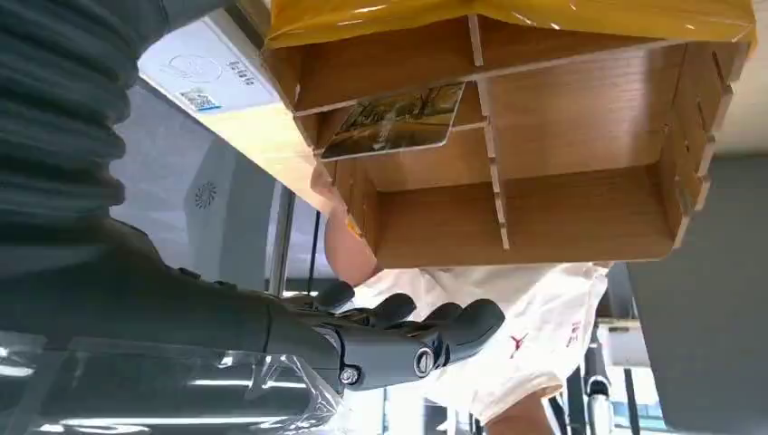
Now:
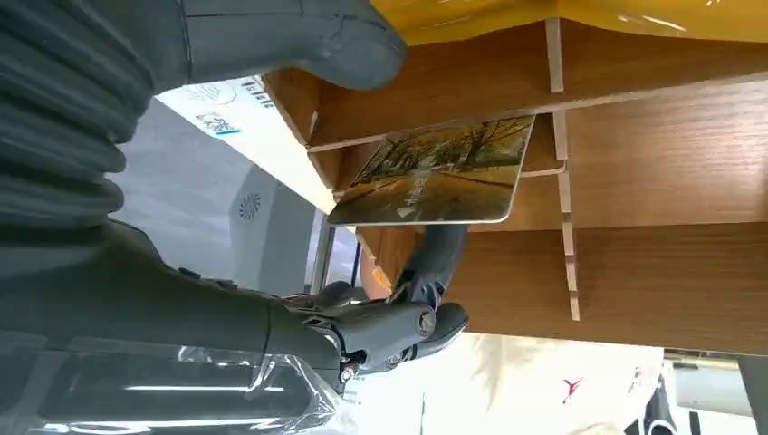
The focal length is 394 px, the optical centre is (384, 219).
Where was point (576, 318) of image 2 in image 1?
[506, 246]
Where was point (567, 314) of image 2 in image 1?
[500, 245]
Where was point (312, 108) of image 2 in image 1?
[295, 81]
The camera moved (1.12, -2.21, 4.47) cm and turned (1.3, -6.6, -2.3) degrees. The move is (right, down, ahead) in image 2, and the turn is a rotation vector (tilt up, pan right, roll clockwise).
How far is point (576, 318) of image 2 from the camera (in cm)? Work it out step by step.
Same point in image 1: (506, 246)
Lens distortion: small
Corrected for the turn = (506, 246) rotated by (-1.3, 6.6, 2.3) degrees = (557, 262)
Parallax in y = 262 - 318 = -56 px
Pixels from centre = 262 - 219 = 43 px
Depth = (focal length * move down - pixels from centre * move ahead) / parallax = (394 * (-2.21) - 43 * 4.47) / (-56) = (-870.74 - 192.21) / (-56) = -1062.95 / (-56) = 19.0 cm
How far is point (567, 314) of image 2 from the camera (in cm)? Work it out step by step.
Same point in image 1: (500, 245)
Lens distortion: small
Corrected for the turn = (500, 245) rotated by (-1.3, 6.6, 2.3) degrees = (550, 261)
Parallax in y = 261 - 314 = -53 px
Pixels from centre = 261 - 219 = 42 px
Depth = (focal length * move down - pixels from centre * move ahead) / parallax = (394 * (-2.21) - 42 * 4.47) / (-53) = (-870.74 - 187.74) / (-53) = -1058.48 / (-53) = 20.0 cm
